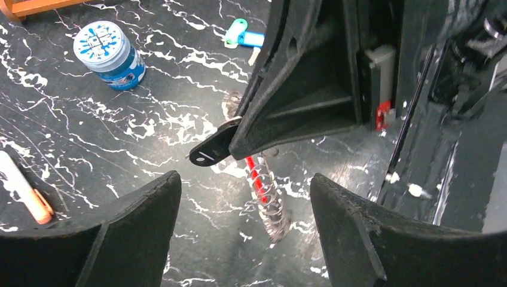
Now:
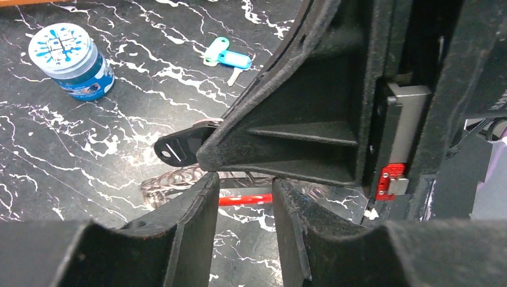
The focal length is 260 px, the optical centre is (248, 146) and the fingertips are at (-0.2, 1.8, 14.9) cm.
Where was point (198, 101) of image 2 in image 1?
[222, 83]
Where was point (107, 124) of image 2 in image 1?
[143, 109]
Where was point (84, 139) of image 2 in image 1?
[125, 124]
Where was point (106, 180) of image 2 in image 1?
[147, 159]
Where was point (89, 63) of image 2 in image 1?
[124, 55]
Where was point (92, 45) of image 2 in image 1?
[125, 38]
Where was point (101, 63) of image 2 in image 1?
[134, 55]
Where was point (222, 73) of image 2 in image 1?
[243, 54]
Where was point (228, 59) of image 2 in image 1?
[247, 40]
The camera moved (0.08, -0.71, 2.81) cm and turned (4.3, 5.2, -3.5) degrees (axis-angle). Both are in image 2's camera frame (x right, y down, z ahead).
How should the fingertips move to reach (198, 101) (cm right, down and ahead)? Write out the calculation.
Same point in image 1: (222, 83)
Lens distortion: small
Corrected for the turn = (222, 83) rotated by (-4.3, -5.2, 3.5) degrees = (202, 100)
Parallax in x = 202 - 198 = 4 px, too small to triangulate
Estimated depth ≈ 35.0 cm
Right of the camera = (x - centre x) · depth / focal length = (198 - 248) · 35.0 / 260 = -6.7 cm
Down from the camera = (y - centre y) · depth / focal length = (101 - 146) · 35.0 / 260 = -6.1 cm
Offset = (right, down, depth) - fingertips = (-6.7, -6.1, 35.0) - (-0.2, 1.8, 14.9) = (-6.5, -7.9, 20.1) cm
Between the fingers? no
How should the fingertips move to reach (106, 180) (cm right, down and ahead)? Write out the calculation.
Same point in image 1: (147, 159)
Lens distortion: small, but the point shifts too little to triangulate reliably
Estimated depth ≈ 30.7 cm
Right of the camera ≈ -17.1 cm
Down from the camera ≈ 4.1 cm
Offset = (right, down, depth) - fingertips = (-17.1, 4.1, 30.7) - (-0.2, 1.8, 14.9) = (-16.9, 2.3, 15.8) cm
Between the fingers? no
